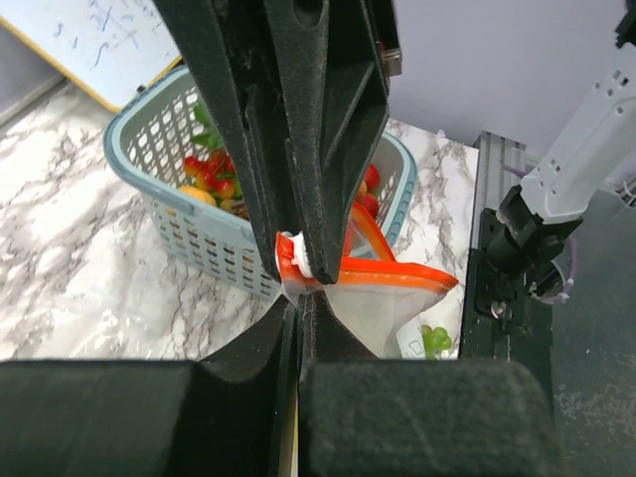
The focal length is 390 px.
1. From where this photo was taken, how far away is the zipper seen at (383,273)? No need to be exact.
153 mm.
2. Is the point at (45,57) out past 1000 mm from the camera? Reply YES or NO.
NO.
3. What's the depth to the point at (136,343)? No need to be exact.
431 mm.
